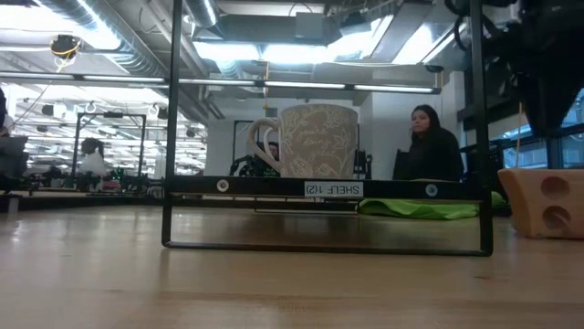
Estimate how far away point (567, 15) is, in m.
0.282
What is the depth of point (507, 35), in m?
0.344
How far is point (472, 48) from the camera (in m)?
0.380
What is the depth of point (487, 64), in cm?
39.0
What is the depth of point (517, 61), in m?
0.382
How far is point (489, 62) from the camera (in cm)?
38.6
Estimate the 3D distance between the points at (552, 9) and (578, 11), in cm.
7.9
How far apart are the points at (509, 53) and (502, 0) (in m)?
0.064
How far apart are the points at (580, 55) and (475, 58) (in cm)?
9.8
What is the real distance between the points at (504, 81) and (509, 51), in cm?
7.2
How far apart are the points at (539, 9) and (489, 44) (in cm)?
6.9
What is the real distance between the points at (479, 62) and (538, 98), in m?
0.090
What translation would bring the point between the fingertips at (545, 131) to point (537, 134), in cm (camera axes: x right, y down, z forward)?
0.6, 0.3, 1.7
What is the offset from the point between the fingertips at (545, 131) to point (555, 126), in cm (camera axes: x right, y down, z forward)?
-0.7, -0.3, -2.1
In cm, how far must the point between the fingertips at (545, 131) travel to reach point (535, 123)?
2.3
